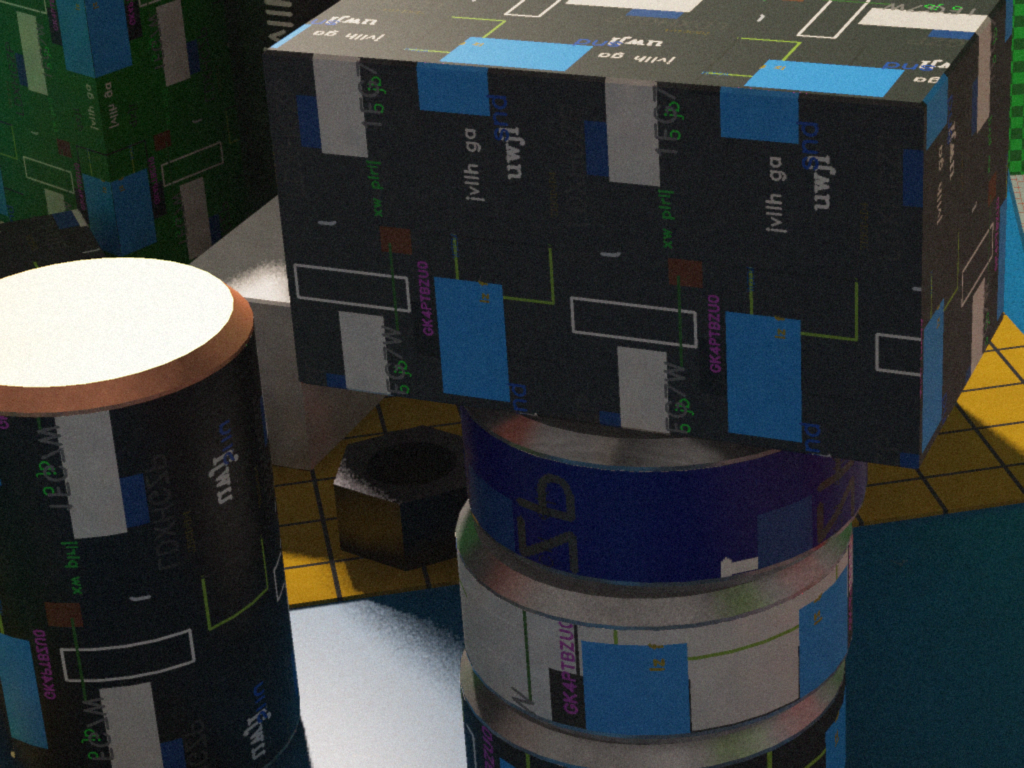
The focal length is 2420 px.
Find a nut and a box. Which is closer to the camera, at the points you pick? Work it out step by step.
Nut: at (402, 497), depth ≈ 62.7 cm
Box: at (651, 210), depth ≈ 44.9 cm
Depths: 44.9 < 62.7
Closer to the camera: box
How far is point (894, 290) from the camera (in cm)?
43.6
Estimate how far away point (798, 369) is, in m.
0.451
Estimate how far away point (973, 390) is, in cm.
70.6
